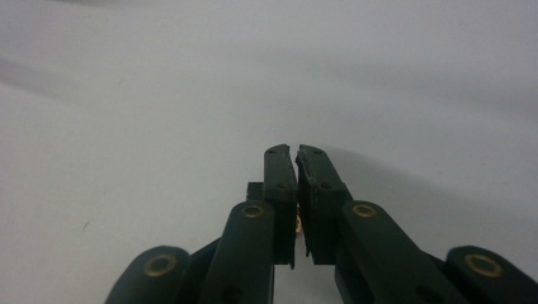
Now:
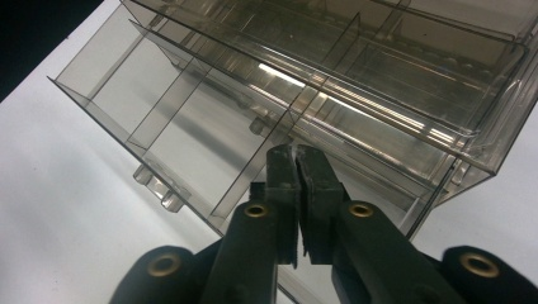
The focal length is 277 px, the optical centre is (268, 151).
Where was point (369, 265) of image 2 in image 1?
on the gripper
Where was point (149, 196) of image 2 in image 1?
out of view
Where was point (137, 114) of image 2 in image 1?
out of view
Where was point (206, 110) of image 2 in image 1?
out of view
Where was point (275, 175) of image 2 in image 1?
on the gripper
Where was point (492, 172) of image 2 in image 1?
out of view
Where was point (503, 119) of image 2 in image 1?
out of view
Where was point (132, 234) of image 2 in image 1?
out of view
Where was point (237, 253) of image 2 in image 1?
on the gripper
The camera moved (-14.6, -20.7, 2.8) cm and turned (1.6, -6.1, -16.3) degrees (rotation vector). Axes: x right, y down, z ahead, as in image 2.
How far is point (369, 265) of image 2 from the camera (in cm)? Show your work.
Match in image 1: it moves with the camera, so can't triangulate
Estimated depth ≈ 5.2 cm
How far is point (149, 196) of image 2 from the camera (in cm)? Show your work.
Match in image 1: out of view, so can't triangulate
Estimated depth ≈ 24.5 cm
